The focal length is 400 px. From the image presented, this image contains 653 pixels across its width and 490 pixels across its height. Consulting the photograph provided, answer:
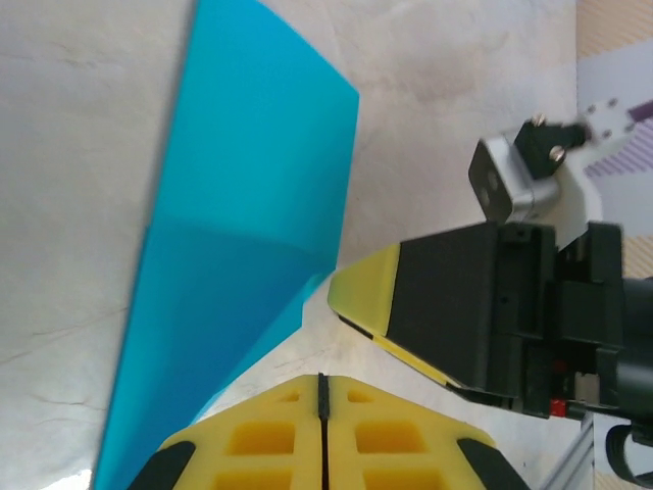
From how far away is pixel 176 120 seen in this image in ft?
0.484

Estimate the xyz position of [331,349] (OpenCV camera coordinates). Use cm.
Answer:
(0.5, 5.3, 20.6)

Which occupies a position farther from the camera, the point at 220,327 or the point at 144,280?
the point at 220,327

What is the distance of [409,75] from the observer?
10.09 inches

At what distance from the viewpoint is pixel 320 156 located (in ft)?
0.655

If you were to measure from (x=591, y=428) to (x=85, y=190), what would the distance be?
72.4 centimetres

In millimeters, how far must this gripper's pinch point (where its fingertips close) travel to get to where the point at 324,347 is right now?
111

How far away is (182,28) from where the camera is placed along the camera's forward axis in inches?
5.90

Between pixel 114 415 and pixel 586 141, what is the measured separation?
0.213 m

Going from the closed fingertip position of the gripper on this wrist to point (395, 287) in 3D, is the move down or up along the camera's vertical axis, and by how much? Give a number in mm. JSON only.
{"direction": "up", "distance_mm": 20}

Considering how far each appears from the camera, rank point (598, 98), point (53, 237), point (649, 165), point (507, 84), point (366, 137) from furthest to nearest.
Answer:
point (598, 98)
point (649, 165)
point (507, 84)
point (366, 137)
point (53, 237)

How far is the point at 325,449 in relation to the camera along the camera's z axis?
6.4cm

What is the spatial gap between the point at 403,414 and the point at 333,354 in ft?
0.457

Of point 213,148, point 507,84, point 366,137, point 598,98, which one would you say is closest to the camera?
point 213,148

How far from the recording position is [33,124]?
118mm

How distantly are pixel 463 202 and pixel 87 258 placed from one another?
0.261 m

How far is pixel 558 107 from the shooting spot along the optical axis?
0.482 m

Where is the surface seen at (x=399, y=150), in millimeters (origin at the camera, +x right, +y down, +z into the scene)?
(49, -59, 248)

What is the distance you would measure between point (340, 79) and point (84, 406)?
0.183 m

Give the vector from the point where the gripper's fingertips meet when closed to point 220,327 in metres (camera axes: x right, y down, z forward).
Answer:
(-0.041, -0.003, 0.068)

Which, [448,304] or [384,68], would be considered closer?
[448,304]

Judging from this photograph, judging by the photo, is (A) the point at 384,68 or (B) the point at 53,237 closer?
(B) the point at 53,237

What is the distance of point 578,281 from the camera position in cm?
13.8

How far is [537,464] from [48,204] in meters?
0.504

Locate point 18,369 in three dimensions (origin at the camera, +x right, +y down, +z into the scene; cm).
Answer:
(-8.8, 3.6, 11.5)

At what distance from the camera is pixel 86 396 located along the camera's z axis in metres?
0.127

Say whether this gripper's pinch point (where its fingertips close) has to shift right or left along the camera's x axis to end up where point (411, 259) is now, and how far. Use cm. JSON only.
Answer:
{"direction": "right", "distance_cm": 3.3}
